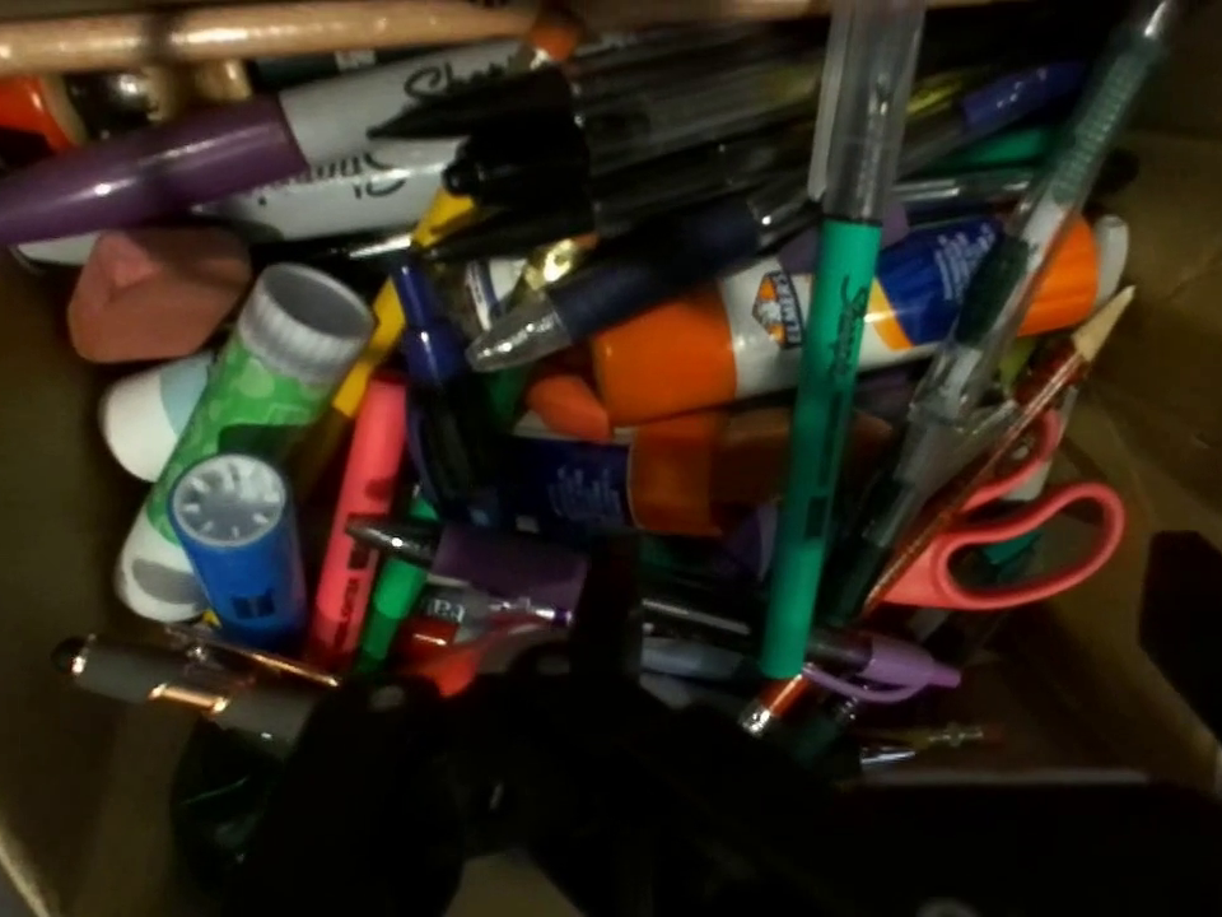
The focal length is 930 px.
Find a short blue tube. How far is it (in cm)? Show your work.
Location: (248, 572)
Edge pixels: (195, 572), (295, 528)
Span in the image = √((295 - 195)² + (572 - 528)²) = 109 px
True span ≈ 1.7 cm
Depth = focal length · true span / span in the image = 930 · 1.7 / 109 = 14.5 cm
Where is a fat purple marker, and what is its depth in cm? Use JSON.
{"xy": [191, 159], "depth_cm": 14.6}
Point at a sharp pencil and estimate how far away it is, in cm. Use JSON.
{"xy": [1049, 383], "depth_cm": 20.6}
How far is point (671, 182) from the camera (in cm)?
16.3
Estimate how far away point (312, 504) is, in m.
0.182
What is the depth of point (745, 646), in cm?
19.7
